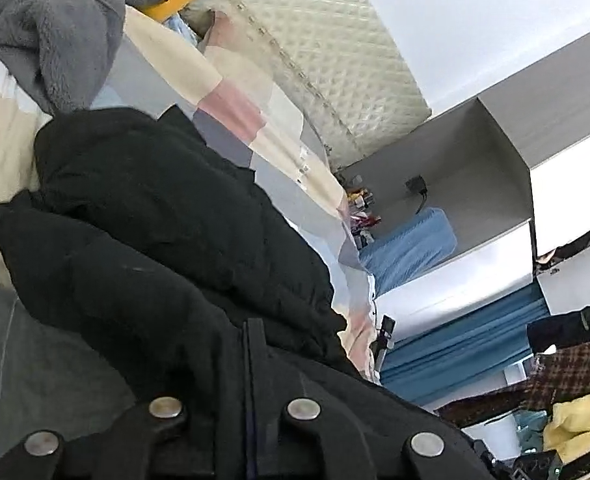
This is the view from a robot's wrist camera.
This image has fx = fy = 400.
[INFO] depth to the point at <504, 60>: 144.7 cm
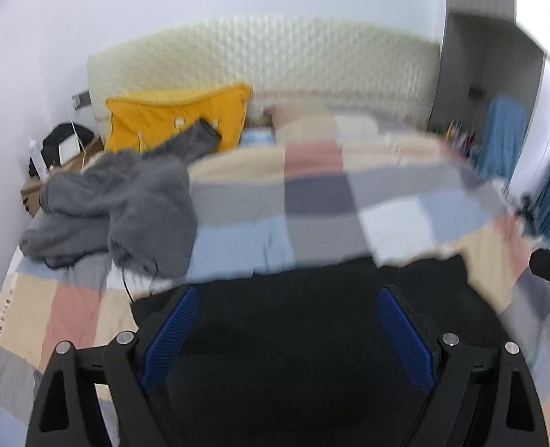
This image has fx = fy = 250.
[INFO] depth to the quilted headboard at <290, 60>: 84.8 cm
